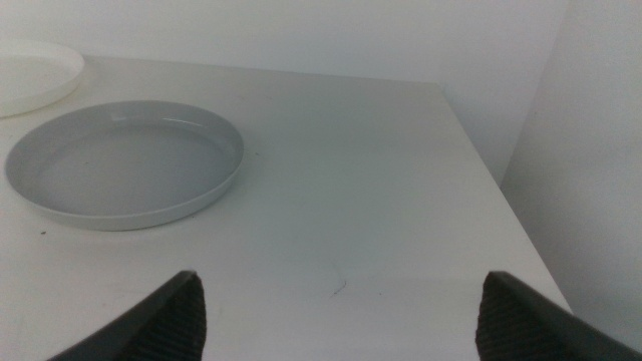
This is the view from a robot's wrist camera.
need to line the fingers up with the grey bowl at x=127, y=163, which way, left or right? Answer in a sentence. To center on the grey bowl, the arm must translate left.
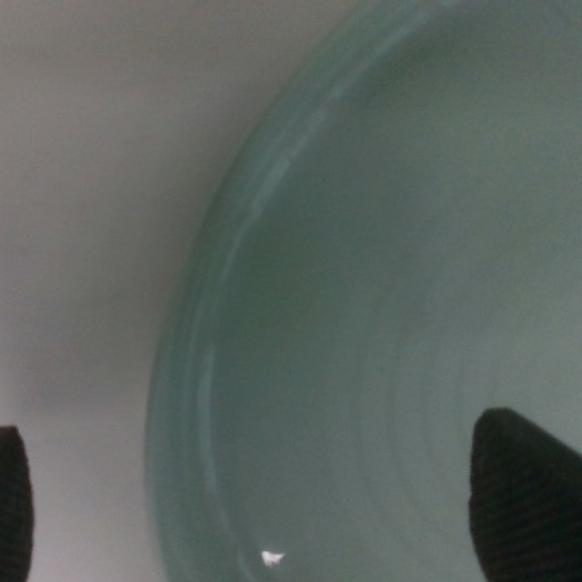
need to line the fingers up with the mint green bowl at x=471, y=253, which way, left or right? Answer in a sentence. To center on the mint green bowl, the arm must translate right.
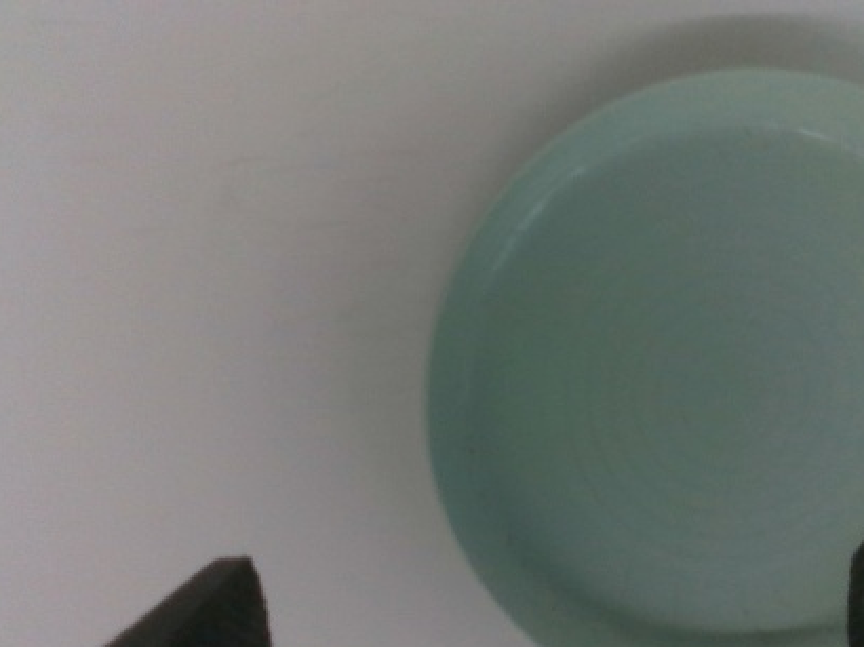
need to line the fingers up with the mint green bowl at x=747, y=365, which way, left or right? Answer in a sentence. To center on the mint green bowl, the arm must translate right.
